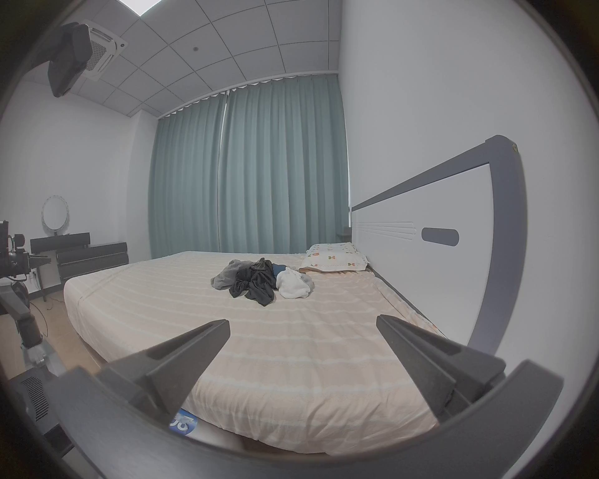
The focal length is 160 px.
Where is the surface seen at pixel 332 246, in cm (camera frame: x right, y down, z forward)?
(29.9, 5.6, 140.8)

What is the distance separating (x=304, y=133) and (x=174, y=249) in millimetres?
2600

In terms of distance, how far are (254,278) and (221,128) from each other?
2.337m

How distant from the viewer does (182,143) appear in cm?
203.2

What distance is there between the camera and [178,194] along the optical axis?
2121 millimetres

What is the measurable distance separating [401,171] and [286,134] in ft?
5.840

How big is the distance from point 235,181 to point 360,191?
1.585 meters

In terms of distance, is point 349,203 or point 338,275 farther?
point 349,203

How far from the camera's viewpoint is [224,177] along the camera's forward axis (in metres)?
2.001

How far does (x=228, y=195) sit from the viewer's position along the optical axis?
2.013m

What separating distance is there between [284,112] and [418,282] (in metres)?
2.359

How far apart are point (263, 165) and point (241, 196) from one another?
19.12 inches

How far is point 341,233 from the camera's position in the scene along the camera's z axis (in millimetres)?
1824

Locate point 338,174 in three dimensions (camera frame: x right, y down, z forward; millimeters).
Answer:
(482, -790, 1833)

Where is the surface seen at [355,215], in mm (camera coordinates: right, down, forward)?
(491, -212, 1342)

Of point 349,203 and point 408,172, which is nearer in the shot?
point 408,172

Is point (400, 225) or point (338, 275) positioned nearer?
point (400, 225)

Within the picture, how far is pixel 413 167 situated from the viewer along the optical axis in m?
0.449

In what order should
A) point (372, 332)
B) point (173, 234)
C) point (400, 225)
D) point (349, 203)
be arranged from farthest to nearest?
1. point (173, 234)
2. point (349, 203)
3. point (400, 225)
4. point (372, 332)

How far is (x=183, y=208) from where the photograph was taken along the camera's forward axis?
6.988 feet

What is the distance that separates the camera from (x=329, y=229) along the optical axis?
6.352 ft

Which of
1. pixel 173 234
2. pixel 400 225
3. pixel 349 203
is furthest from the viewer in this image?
pixel 173 234

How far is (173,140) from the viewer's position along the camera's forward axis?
6.736 ft
